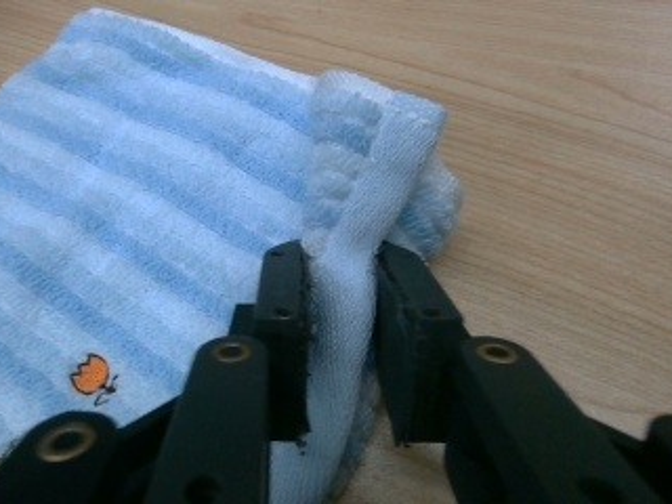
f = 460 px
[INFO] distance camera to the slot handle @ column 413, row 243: not in frame
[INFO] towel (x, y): column 66, row 211
